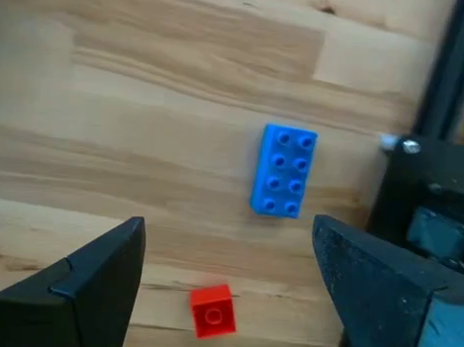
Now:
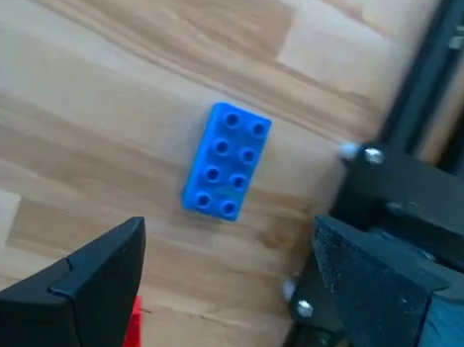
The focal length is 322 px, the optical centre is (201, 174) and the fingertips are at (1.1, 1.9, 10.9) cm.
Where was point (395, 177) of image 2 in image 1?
[433, 161]
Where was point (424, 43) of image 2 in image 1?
[448, 36]
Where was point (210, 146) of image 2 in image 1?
[269, 162]
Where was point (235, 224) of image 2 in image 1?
[298, 219]
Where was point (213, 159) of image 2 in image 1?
[273, 172]
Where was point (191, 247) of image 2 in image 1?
[264, 242]
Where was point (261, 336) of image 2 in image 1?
[330, 306]
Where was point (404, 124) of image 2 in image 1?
[436, 112]
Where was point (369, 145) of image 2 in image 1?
[405, 138]
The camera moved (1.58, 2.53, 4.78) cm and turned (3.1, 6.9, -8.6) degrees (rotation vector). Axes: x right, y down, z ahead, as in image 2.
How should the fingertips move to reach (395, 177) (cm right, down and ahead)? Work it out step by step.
Match in image 1: (433, 161)
Lens distortion: small
Without the rotation = (433, 161) rotated by (-3.1, -6.9, 8.6) degrees = (377, 208)
Shift in y = 208 - 177 = 31 px
Pixels from centre = 208 - 174 = 34 px
Depth = (focal length * move down - pixels from centre * move ahead) / shift = (322 * 2.53 - 34 * 4.78) / 31 = (814.66 - 162.52) / 31 = 652.14 / 31 = 21.0 cm
Right of the camera = (x - centre x) * depth / focal length = (395 - 201) * 21.0 / 322 = 12.7 cm
Down from the camera = (y - centre y) * depth / focal length = (177 - 174) * 21.0 / 322 = 0.2 cm
From the fingertips = (right, down, depth) - fingertips = (12.7, 0.2, 21.0) - (1.1, 1.9, 10.9) = (11.6, -1.7, 10.1) cm
Between the fingers? no
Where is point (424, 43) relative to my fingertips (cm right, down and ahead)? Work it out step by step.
Match in image 1: (448, 36)
Lens distortion: small
Without the rotation = (448, 36) rotated by (-3.1, -6.9, 8.6) degrees = (402, 98)
Shift in y = 98 - 43 = 55 px
Pixels from centre = 98 - 174 = -76 px
Depth = (focal length * move down - pixels from centre * move ahead) / shift = (322 * 2.53 - (-76) * 4.78) / 55 = (814.66 - (-363.28)) / 55 = 1177.94 / 55 = 21.4 cm
Right of the camera ≈ 15.0 cm
Down from the camera ≈ -8.9 cm
From the fingertips = (right, down, depth) - fingertips = (15.0, -8.9, 21.4) - (1.1, 1.9, 10.9) = (13.9, -10.8, 10.5) cm
Between the fingers? no
